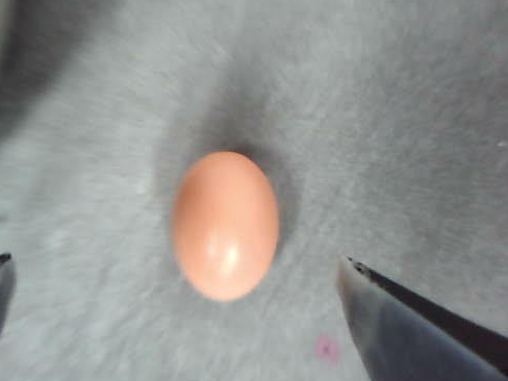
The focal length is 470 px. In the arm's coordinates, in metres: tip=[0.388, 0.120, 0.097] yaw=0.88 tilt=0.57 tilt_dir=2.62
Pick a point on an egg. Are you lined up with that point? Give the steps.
Egg: pixel (225, 224)
Going straight down, the gripper lands at: (197, 267)
Gap right in the picture ≈ 0.011 m
Gap up in the picture ≈ 0.015 m
Picture right, in the arm's axes = (cos(yaw), sin(yaw)) = (cos(0.88), sin(0.88)) = (0.637, 0.771)
Picture up, in the arm's axes = (-sin(yaw), cos(yaw)) = (-0.771, 0.637)
Move = gap right * picture right + gap up * picture up = 0.011 * (0.637, 0.771) + 0.015 * (-0.771, 0.637) = (-0.005, 0.018) m
Goal = tip + move = (0.388, 0.120) + (-0.005, 0.018) = (0.383, 0.138) m
Distance to move = sqrt((-0.005)^2 + 0.018^2) = 0.019 m
Lined up (within 0.02 m)? 0.019 < 0.02, so yes
